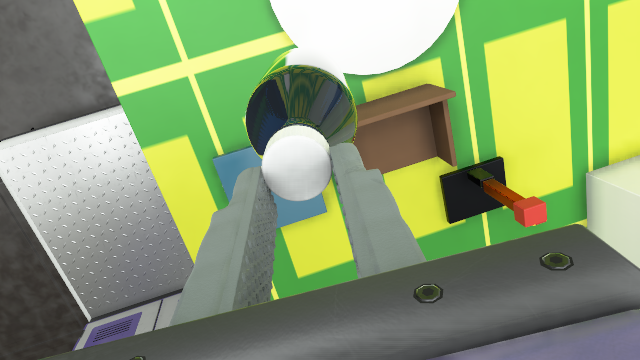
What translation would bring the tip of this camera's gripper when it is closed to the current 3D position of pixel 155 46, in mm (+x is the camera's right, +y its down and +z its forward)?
(-211, -178, 370)

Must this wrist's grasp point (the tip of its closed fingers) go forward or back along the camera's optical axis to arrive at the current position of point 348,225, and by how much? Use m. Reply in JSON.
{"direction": "back", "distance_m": 0.069}

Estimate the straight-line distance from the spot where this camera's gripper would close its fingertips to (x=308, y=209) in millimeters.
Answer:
478

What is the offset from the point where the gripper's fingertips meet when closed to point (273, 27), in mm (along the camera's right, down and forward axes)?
(-56, -209, 387)

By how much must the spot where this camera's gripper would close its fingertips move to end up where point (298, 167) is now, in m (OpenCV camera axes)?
(-0.001, -0.005, -0.012)

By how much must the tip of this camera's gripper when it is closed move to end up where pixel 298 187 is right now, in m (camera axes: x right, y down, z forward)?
(-0.001, 0.003, -0.008)

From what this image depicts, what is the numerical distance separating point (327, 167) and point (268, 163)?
0.025 meters

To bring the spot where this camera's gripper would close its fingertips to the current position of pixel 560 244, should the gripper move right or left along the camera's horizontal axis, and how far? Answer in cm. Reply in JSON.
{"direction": "right", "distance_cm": 4.8}

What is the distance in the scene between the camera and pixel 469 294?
0.212ft

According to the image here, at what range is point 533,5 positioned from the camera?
0.624 metres

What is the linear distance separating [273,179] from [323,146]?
1.00 inches

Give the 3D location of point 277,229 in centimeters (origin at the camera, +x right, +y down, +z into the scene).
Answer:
(-6.9, 8.0, 67.7)

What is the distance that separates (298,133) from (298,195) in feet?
0.088

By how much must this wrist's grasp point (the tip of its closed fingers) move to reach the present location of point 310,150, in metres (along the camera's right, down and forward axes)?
(0.004, -0.012, -0.015)

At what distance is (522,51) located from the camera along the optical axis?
646 millimetres

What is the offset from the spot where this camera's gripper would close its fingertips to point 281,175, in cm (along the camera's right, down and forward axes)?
(-0.8, -0.2, -1.0)

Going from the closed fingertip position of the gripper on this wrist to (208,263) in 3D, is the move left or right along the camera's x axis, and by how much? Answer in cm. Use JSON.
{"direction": "left", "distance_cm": 2.3}

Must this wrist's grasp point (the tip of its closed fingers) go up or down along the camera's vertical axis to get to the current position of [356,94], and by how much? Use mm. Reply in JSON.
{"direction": "up", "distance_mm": 128}

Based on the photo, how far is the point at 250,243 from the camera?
4.91 inches

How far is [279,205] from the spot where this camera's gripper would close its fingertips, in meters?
0.470
